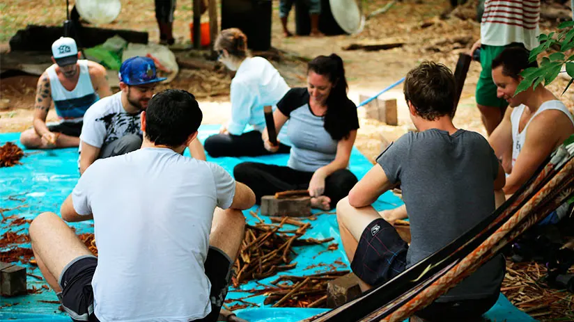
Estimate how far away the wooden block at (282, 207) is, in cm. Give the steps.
Endpoints: (260, 206), (311, 208)
Real span ≈ 32.3 cm
Span in the image = √((311 − 260)² + (208 − 206)²) = 51 px
Focal length ≈ 670 px
Depth = focal length × real span / span in the image = 670 × 32.3 / 51 = 424.3 cm
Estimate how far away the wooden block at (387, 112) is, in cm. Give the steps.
Endpoints: (388, 98), (388, 125)
Real span ≈ 26.8 cm
Span in the image = 125 − 98 = 27 px
Depth = focal length × real span / span in the image = 670 × 26.8 / 27 = 665.0 cm
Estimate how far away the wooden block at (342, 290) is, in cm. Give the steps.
Endpoints: (326, 303), (360, 288)
Real span ≈ 16.1 cm
Span in the image = √((360 − 326)² + (303 − 288)²) = 37 px
Depth = focal length × real span / span in the image = 670 × 16.1 / 37 = 291.5 cm
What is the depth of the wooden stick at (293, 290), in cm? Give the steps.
Endpoints: (274, 306), (309, 277)
Real span ≈ 21.8 cm
Span in the image = √((309 − 274)² + (306 − 277)²) = 45 px
Depth = focal length × real span / span in the image = 670 × 21.8 / 45 = 324.6 cm
